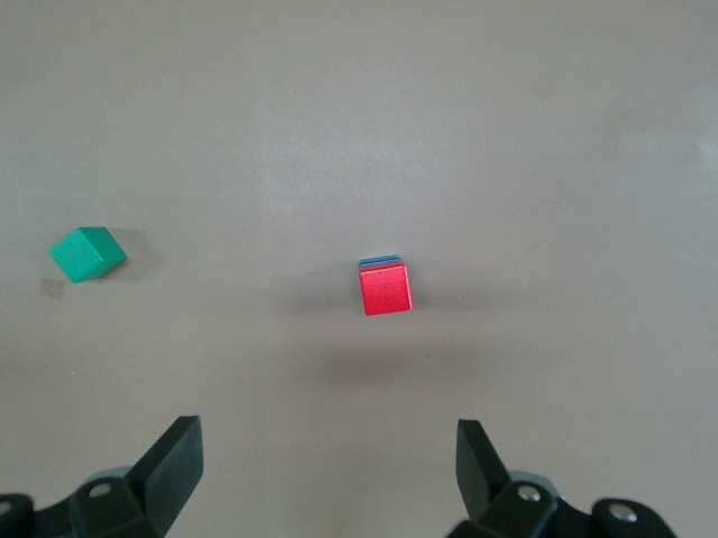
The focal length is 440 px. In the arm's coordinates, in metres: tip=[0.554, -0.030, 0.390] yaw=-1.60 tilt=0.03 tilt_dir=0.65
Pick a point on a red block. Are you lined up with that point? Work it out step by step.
Red block: at (385, 283)
Spot straight below the gripper: (357, 289)
Error right in the image ≈ 0.032 m
Error up in the image ≈ 0.019 m
Image right, in the arm's axes = (cos(yaw), sin(yaw)) = (cos(-1.60), sin(-1.60)) = (-0.029, -1.000)
Image up, in the arm's axes = (-sin(yaw), cos(yaw)) = (1.000, -0.029)
Move = error right · image right + error up · image up = 0.032 · (-0.029, -1.000) + 0.019 · (1.000, -0.029) = (0.018, -0.033) m
Goal = tip + move = (0.554, -0.030) + (0.018, -0.033) = (0.572, -0.063) m
Length of the move = √(0.018² + (-0.033)²) = 0.038 m
Lined up (within 0.02 m)? 0.038 ≥ 0.02, so no
